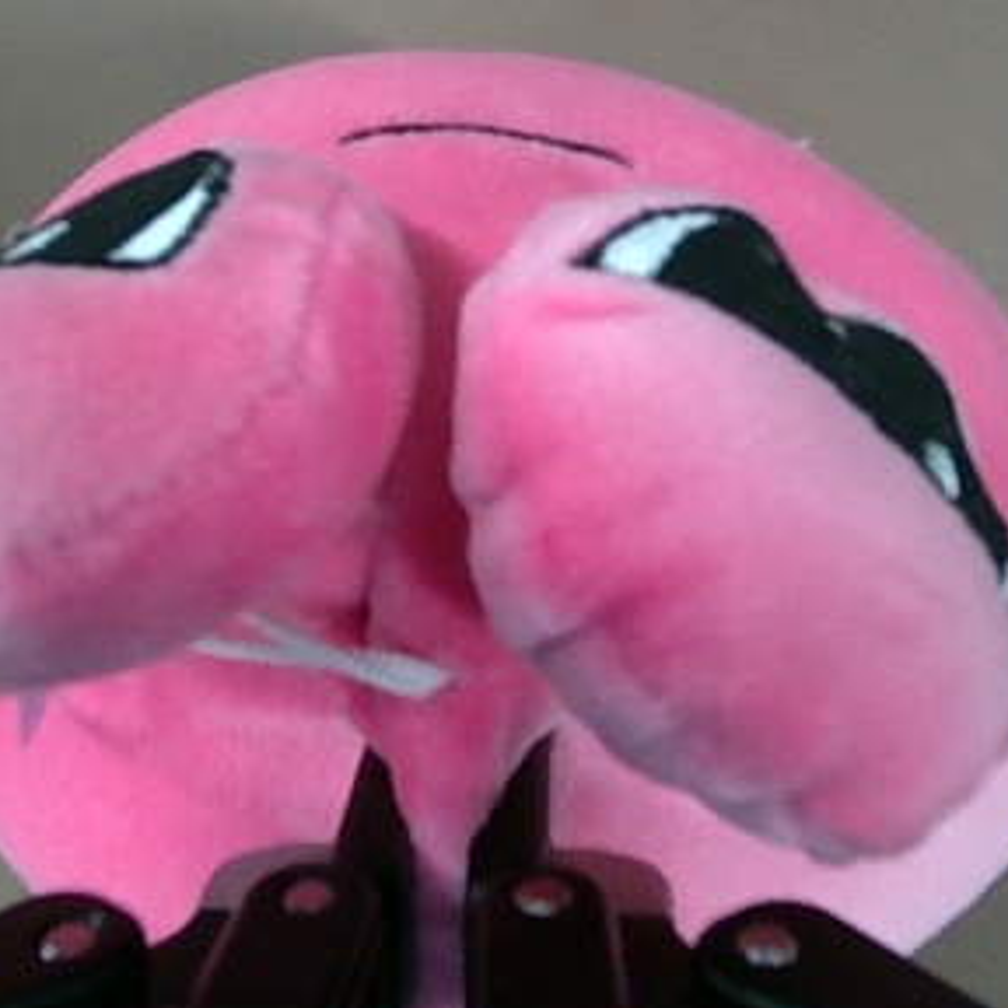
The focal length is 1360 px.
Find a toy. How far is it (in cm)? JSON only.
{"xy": [428, 411], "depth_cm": 12.9}
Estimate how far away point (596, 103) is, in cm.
17.1
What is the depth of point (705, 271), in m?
0.124
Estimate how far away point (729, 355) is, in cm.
11.5
